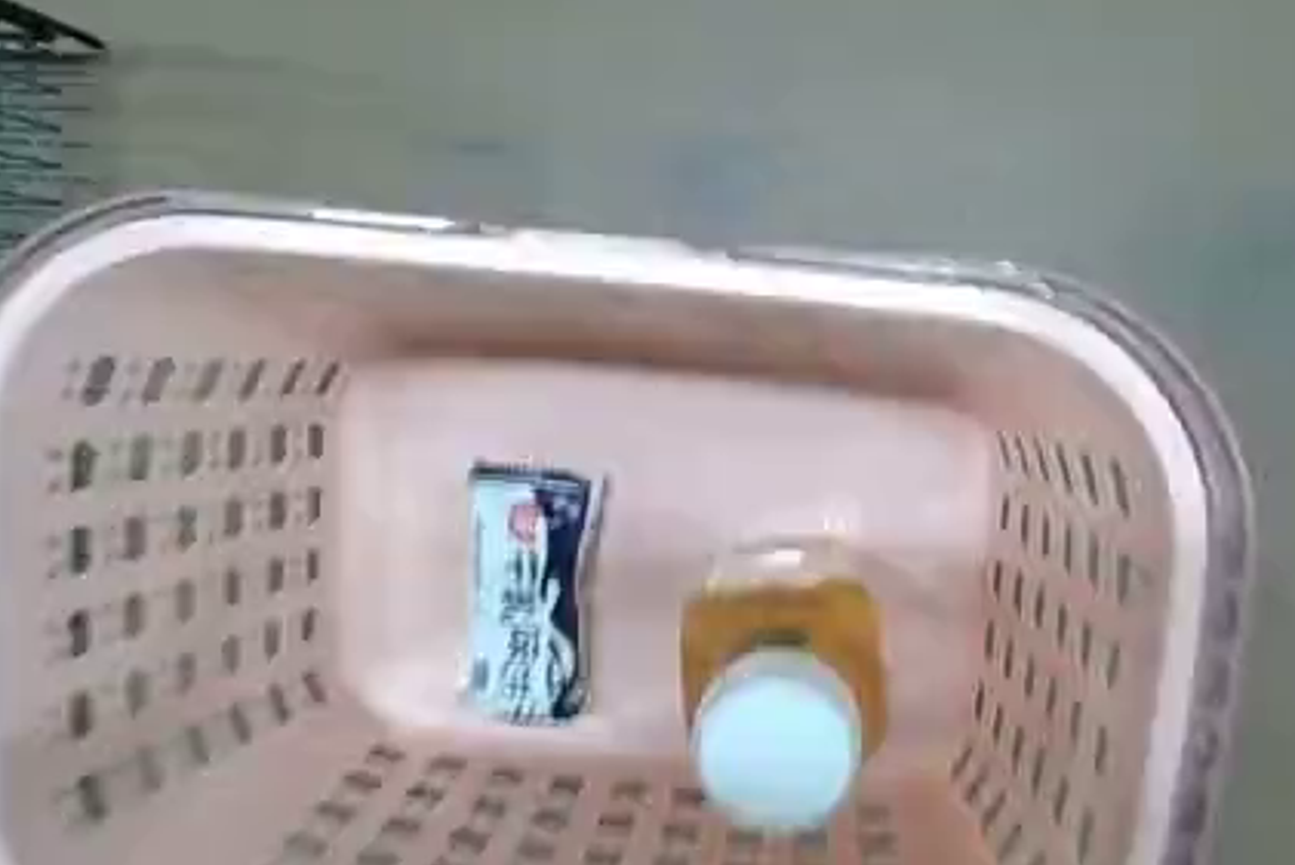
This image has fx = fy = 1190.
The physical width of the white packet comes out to four centimetres.
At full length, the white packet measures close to nine centimetres.
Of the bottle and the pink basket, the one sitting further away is the pink basket.
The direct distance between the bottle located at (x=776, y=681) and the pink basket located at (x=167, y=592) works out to nineteen centimetres.
